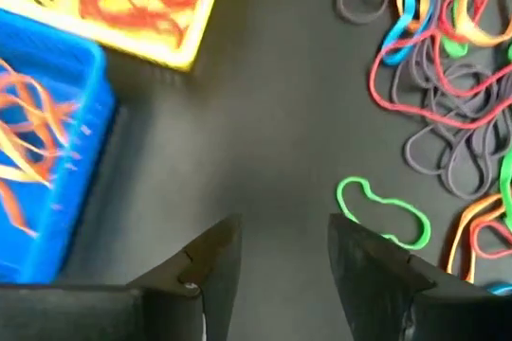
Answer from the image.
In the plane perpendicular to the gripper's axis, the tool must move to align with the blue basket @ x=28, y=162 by 0.136m left and 0.002m up.
